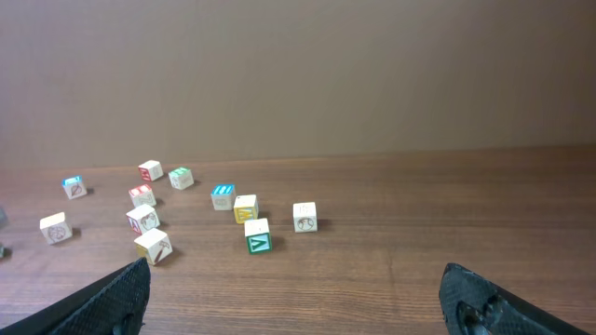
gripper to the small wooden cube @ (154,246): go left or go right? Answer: left
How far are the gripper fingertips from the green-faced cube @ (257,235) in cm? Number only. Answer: 28.2
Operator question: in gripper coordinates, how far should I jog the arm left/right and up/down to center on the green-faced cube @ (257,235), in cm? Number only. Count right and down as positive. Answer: (-4.8, 15.9)
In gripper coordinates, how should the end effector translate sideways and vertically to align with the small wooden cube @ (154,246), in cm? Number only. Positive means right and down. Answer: (-17.4, 17.0)
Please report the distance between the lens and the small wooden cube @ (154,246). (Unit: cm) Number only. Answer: 36.8
